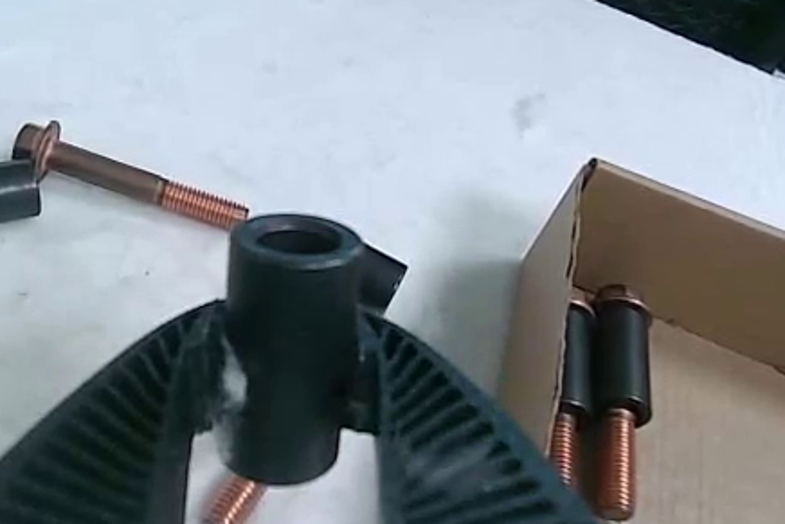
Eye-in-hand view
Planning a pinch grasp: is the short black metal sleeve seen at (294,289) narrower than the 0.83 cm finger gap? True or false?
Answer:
false
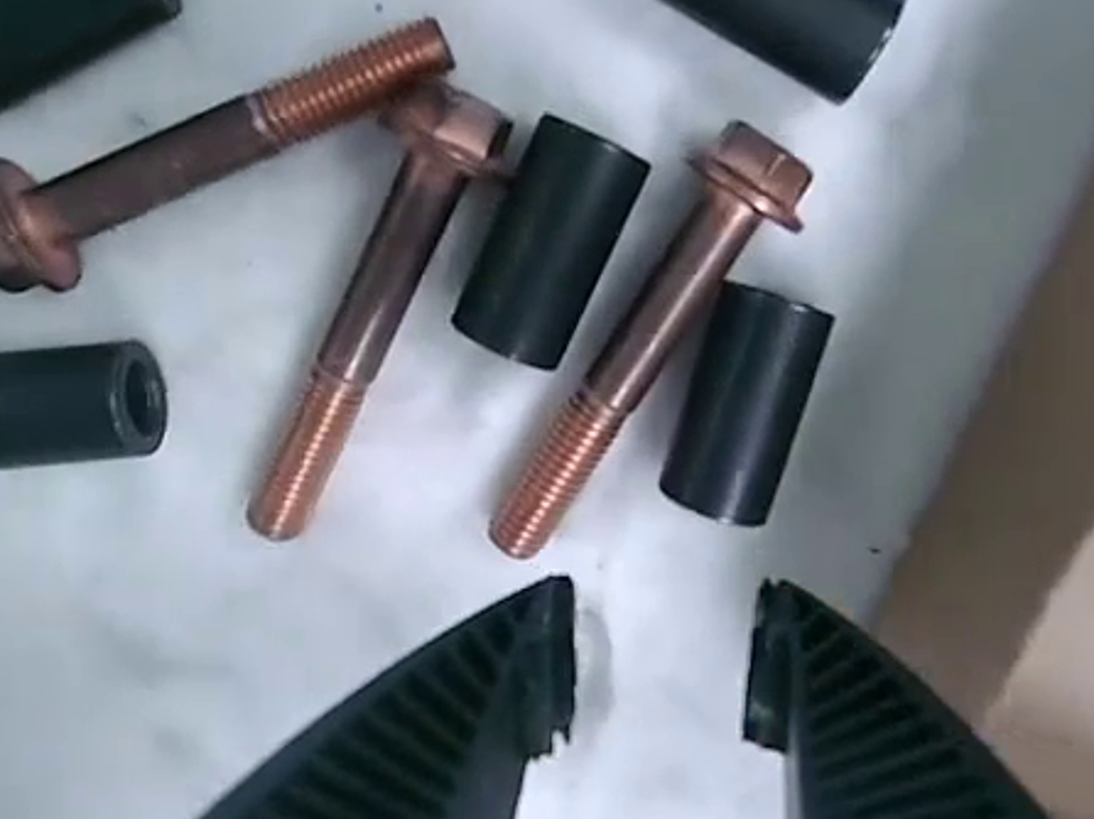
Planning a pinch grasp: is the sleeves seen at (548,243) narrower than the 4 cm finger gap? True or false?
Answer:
true
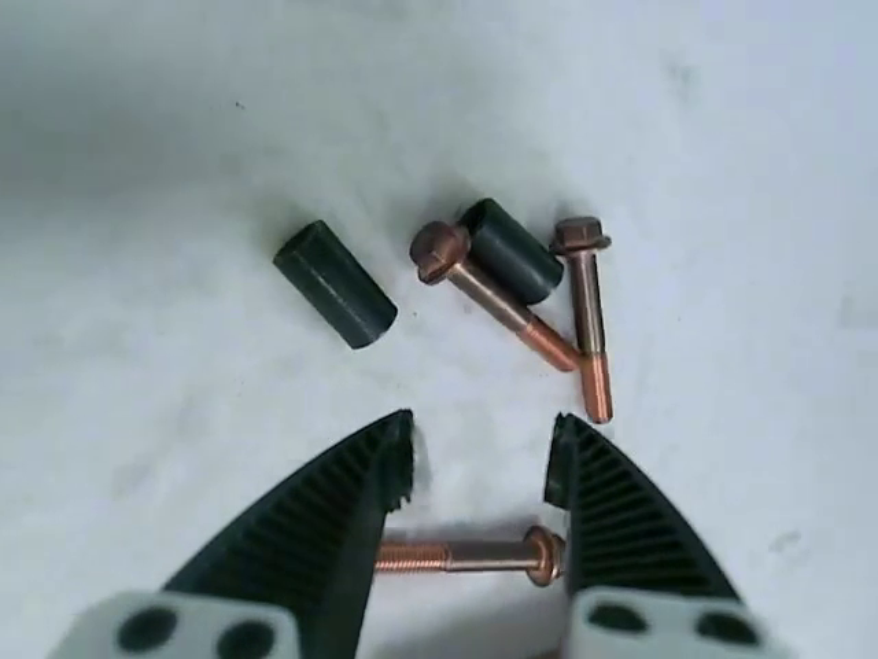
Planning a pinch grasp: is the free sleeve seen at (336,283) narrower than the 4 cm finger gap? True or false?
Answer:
true
